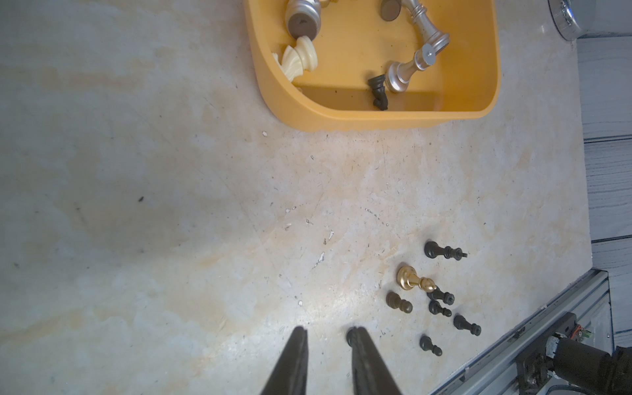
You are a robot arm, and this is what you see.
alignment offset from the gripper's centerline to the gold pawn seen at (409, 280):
9.4 cm to the right, 8.5 cm down.
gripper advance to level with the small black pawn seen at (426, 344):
9.9 cm.
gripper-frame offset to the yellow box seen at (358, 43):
3.8 cm to the right, 12.5 cm up, 20.8 cm forward.
